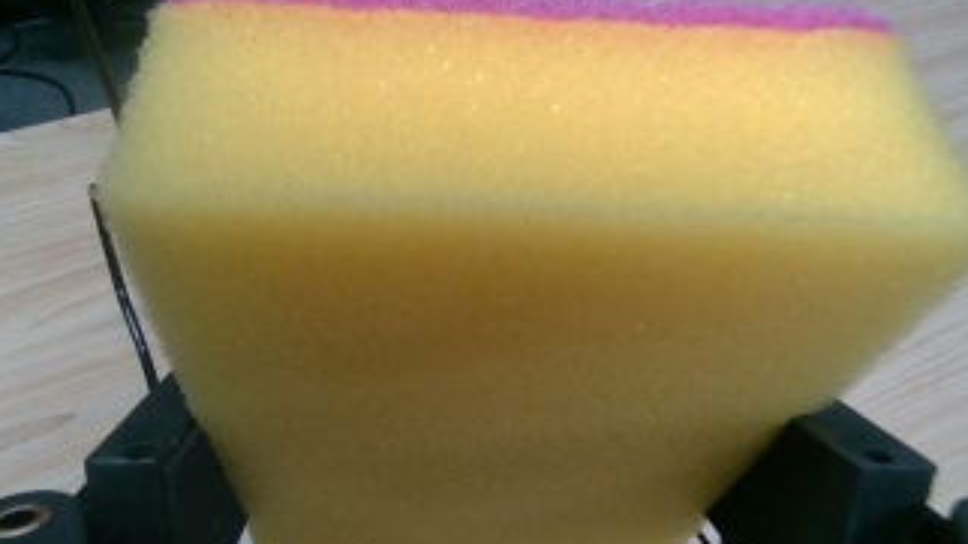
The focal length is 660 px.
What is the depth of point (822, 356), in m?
0.06
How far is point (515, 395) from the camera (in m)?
0.06
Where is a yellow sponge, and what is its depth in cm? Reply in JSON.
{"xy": [527, 302], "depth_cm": 4.9}
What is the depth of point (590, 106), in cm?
4.6
